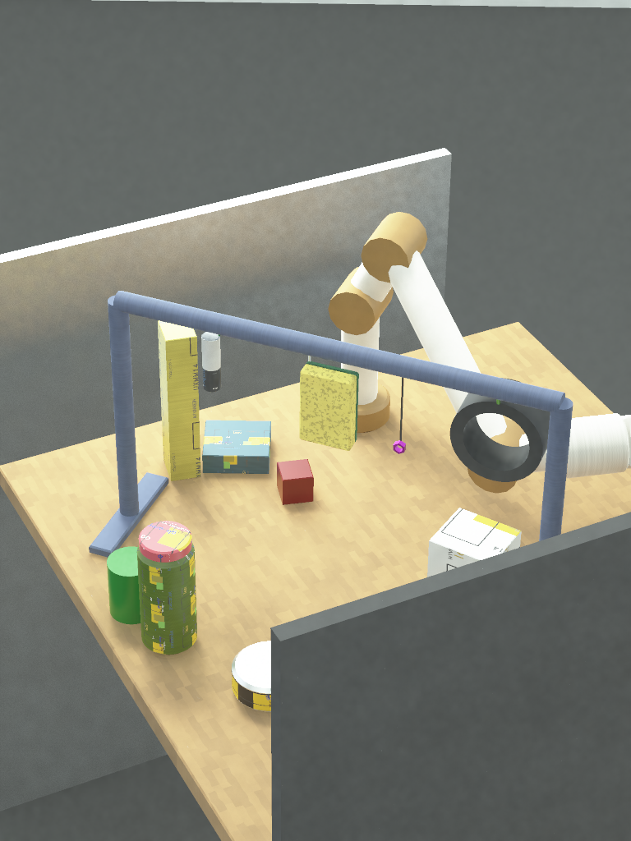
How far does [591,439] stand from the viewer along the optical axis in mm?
2568

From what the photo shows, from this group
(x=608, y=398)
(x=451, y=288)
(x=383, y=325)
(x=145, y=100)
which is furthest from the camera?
(x=145, y=100)

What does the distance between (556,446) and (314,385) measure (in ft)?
0.91

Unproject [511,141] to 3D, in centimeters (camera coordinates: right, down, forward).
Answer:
(46.7, -66.4, 517.1)

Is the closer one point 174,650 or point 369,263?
point 174,650

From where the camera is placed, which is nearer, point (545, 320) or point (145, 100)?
point (545, 320)

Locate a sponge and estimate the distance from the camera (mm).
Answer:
(329, 405), 2406 mm

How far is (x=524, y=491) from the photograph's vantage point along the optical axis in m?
2.70

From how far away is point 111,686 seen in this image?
11.008ft

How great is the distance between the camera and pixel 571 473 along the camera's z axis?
8.466 ft

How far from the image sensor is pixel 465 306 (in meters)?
4.58

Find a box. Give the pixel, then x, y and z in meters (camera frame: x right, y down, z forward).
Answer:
(179, 401), at (-0.166, -0.024, 2.647)

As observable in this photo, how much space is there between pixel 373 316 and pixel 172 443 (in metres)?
0.29

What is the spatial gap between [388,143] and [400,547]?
8.773 feet

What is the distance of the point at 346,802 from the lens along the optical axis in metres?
2.06

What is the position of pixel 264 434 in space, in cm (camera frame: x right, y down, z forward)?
(-6.5, 1.8, 274.9)

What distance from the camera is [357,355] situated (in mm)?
2370

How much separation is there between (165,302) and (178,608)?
34.4 cm

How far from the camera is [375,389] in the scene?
279.4cm
